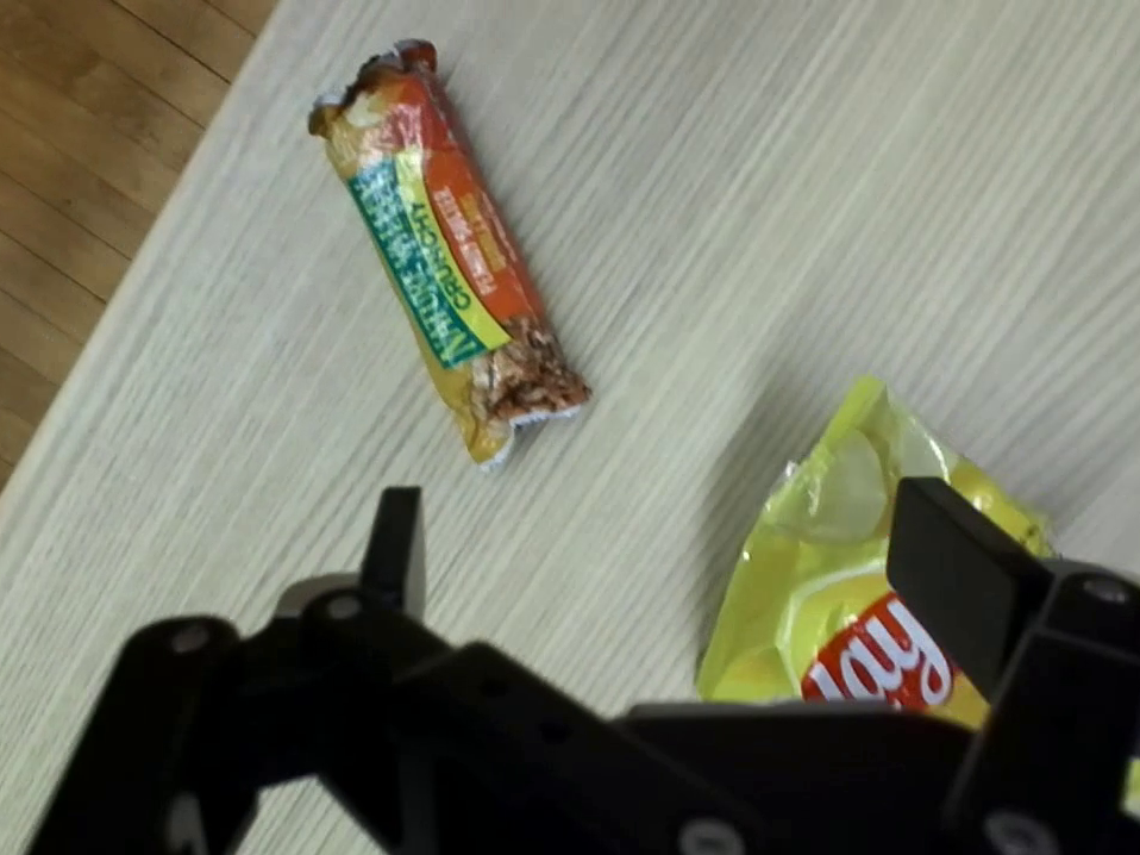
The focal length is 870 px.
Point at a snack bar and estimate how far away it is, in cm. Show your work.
Pixel: (450, 256)
Edge pixels: (361, 67), (536, 422)
Span in the image = √((536 − 361)² + (422 − 67)²) = 396 px
Actual span ≈ 12.2 cm
Distance = focal length × actual span / span in the image = 870 × 12.2 / 396 = 26.8 cm
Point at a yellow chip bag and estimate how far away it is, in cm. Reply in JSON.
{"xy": [833, 597], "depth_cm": 25.7}
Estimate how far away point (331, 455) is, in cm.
30.6
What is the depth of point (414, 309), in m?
0.273
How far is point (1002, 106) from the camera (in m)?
0.285
